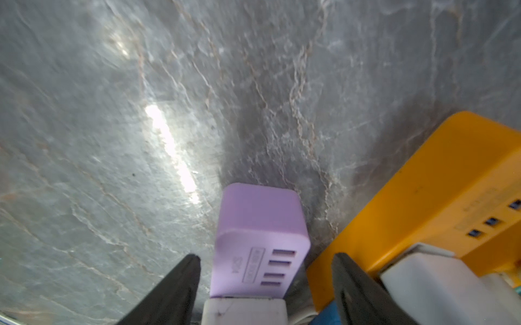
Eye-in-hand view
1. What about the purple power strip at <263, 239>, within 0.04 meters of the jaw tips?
Yes.
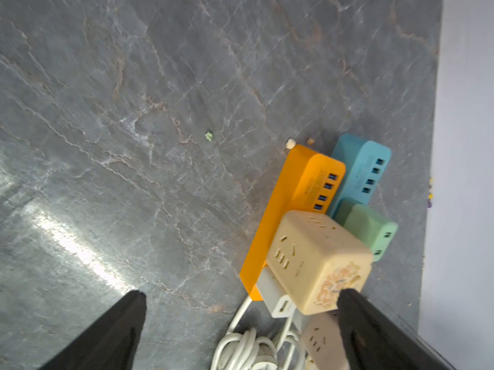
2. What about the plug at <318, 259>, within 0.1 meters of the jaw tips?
Yes.
